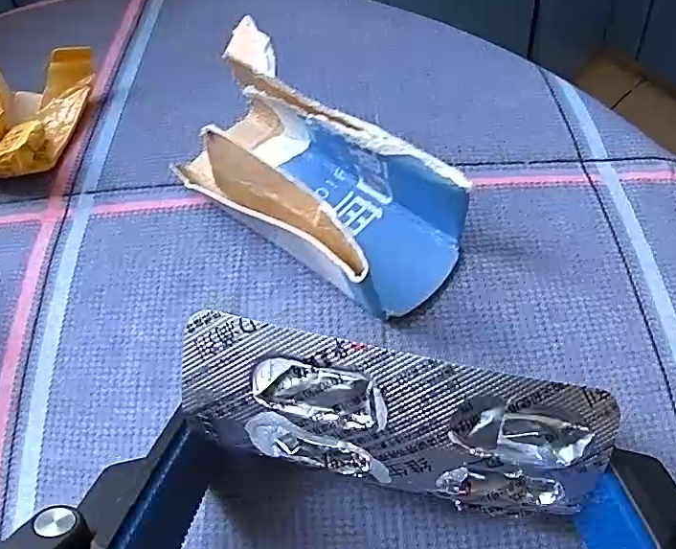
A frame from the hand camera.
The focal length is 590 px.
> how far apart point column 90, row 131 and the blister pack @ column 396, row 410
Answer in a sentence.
The distance separating point column 90, row 131 and the blister pack @ column 396, row 410 is roughly 15.7 cm.
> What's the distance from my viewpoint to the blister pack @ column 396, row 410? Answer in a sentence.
The camera is separated from the blister pack @ column 396, row 410 by 9.3 cm.
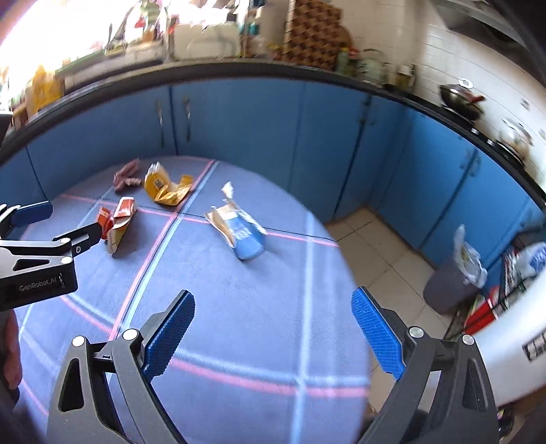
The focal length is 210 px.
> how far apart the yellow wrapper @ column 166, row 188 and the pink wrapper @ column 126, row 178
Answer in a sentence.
The distance separating the yellow wrapper @ column 166, row 188 and the pink wrapper @ column 126, row 178 is roughly 11.0 cm.
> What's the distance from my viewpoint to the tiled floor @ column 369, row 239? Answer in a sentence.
The camera is separated from the tiled floor @ column 369, row 239 by 112.7 cm.
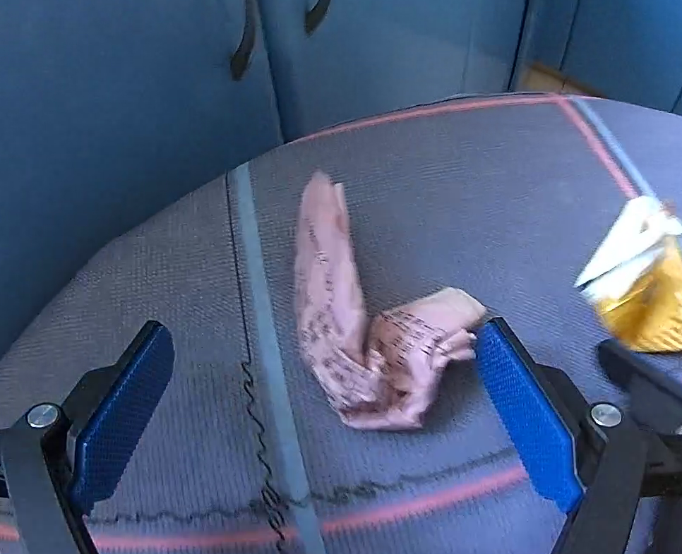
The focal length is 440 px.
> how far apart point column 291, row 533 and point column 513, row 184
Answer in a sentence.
The distance separating point column 291, row 533 and point column 513, row 184 is roughly 14.9 cm.
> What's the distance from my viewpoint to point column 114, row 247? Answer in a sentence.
The camera is separated from point column 114, row 247 by 15.7 cm.
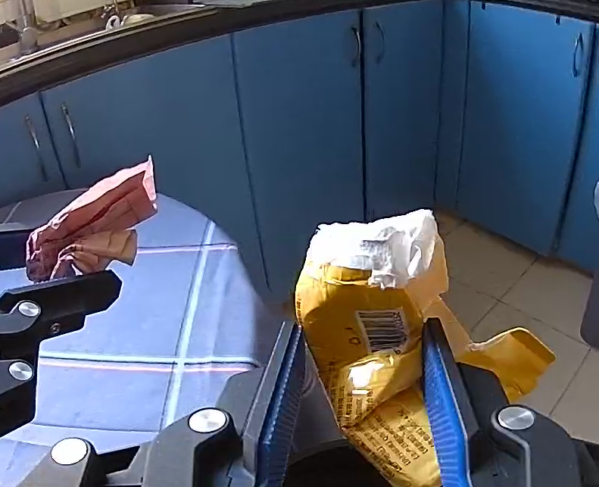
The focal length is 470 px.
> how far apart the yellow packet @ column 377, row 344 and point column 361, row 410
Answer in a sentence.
The distance separating the yellow packet @ column 377, row 344 and point column 361, row 410 is roughly 1.7 cm.
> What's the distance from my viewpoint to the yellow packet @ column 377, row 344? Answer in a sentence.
The camera is separated from the yellow packet @ column 377, row 344 by 10.9 cm.
